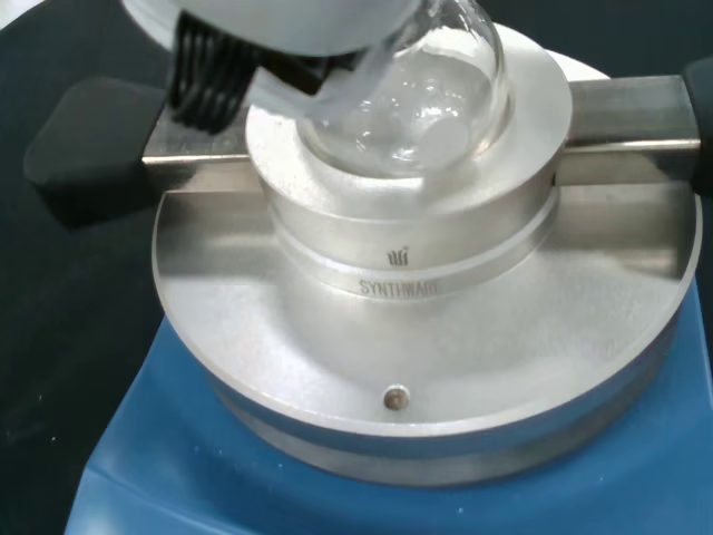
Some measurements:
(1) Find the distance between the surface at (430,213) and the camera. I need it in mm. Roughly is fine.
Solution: About 143 mm
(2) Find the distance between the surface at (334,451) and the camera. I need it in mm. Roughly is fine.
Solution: About 158 mm
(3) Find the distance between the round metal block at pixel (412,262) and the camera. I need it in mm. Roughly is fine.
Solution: About 152 mm
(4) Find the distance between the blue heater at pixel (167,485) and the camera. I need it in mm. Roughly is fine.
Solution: About 172 mm
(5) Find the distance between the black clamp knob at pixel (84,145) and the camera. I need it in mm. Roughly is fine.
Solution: About 173 mm
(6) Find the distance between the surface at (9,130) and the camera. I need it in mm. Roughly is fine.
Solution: About 387 mm
